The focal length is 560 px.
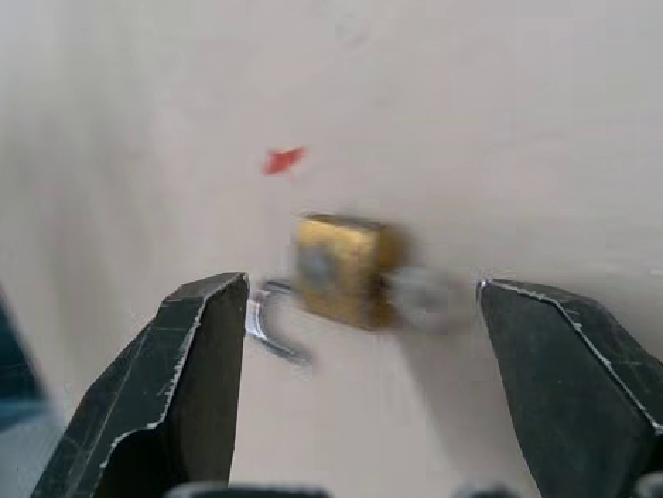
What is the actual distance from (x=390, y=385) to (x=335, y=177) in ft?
0.161

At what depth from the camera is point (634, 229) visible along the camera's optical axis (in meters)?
0.087

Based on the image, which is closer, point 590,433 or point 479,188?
point 590,433

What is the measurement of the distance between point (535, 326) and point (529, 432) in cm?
1.7

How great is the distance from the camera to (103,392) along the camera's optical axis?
0.065 metres

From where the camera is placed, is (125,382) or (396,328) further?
(396,328)

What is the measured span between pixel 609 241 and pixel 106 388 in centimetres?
7.8

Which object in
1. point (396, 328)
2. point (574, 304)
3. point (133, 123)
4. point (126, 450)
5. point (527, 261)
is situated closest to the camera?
point (126, 450)

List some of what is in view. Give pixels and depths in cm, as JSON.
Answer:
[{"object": "brass padlock", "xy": [344, 272], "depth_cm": 11.7}, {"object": "small silver key", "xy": [426, 300], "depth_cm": 11.1}]

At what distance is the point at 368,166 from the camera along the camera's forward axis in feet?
0.408

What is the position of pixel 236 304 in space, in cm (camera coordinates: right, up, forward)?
(-1.6, -1.0, 9.4)

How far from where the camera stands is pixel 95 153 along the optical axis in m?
0.222

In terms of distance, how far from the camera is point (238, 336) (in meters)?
0.095

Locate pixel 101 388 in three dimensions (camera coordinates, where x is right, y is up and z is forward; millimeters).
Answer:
(-28, -17, 66)

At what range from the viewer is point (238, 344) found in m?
0.095

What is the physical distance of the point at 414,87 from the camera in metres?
0.116

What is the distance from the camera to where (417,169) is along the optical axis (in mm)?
116

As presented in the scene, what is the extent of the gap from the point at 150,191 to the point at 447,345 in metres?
0.125
